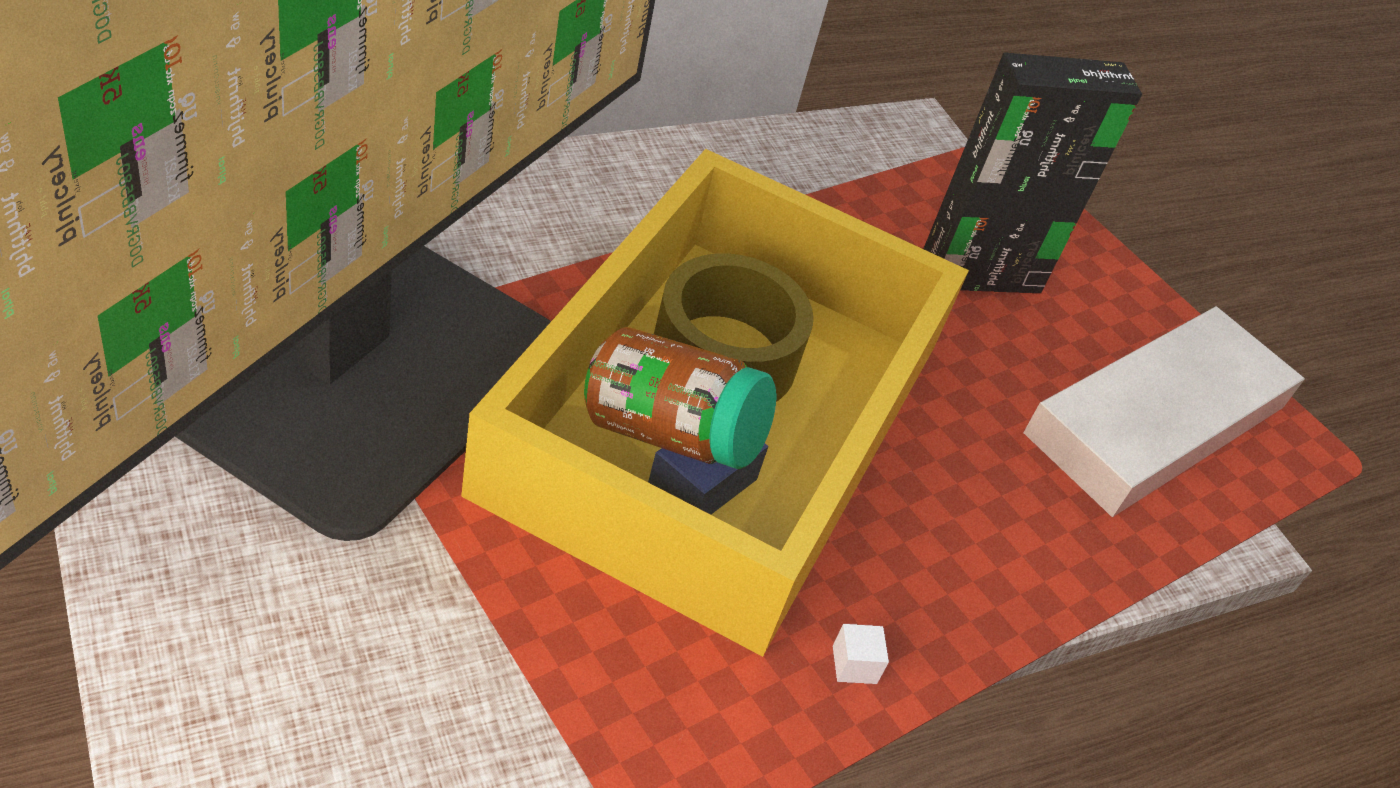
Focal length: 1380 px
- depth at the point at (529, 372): 79.0 cm
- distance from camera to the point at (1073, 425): 90.7 cm
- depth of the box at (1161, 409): 93.3 cm
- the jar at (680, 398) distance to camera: 78.4 cm
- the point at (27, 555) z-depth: 146.0 cm
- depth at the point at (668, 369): 79.3 cm
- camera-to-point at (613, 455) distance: 85.5 cm
